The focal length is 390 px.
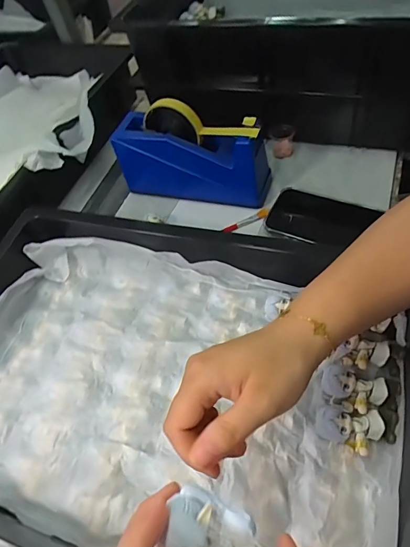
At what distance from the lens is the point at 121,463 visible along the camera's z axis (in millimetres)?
337

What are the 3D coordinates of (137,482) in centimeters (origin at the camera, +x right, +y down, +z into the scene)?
(-5.7, 17.5, 32.5)

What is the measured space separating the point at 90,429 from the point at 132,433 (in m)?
0.040

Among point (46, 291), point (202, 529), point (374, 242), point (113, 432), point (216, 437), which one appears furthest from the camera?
point (46, 291)

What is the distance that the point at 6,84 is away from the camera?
2.405ft

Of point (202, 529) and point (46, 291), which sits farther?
point (46, 291)

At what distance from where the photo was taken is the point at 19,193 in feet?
1.654

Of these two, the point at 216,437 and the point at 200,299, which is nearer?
the point at 216,437

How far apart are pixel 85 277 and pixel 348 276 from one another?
31.5cm

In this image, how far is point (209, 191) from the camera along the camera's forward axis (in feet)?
1.708

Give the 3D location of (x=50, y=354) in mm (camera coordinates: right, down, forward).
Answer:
(-166, 86, 416)

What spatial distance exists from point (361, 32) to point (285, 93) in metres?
0.120

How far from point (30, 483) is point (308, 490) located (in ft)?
0.771

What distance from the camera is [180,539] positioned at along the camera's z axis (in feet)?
0.547

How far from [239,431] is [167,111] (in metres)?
0.398

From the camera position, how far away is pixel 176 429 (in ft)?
0.723

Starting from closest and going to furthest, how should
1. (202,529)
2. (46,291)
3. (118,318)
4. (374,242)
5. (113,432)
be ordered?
1. (202,529)
2. (374,242)
3. (113,432)
4. (118,318)
5. (46,291)

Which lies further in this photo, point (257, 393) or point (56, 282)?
point (56, 282)

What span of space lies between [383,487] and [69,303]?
0.355 meters

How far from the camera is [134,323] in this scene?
413 millimetres

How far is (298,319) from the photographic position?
0.252m

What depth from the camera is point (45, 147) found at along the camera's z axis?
513mm

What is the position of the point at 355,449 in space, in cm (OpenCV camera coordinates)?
(11.6, 13.5, 29.9)
